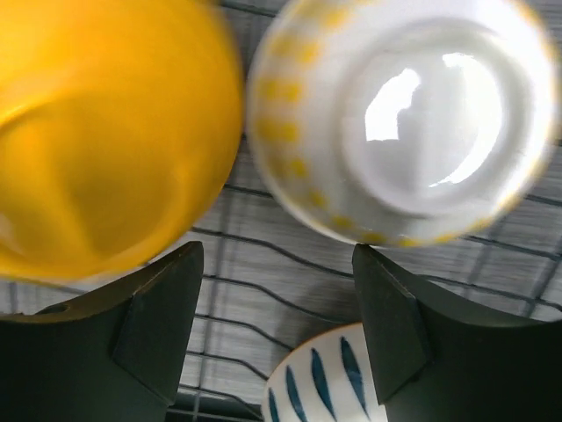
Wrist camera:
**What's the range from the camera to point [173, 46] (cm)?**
10.3 cm

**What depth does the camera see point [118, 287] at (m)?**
0.092 m

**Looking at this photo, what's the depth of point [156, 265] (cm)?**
11.1 cm

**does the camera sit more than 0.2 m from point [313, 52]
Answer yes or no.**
no

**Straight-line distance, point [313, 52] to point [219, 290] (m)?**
0.149 m

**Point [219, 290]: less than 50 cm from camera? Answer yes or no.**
yes

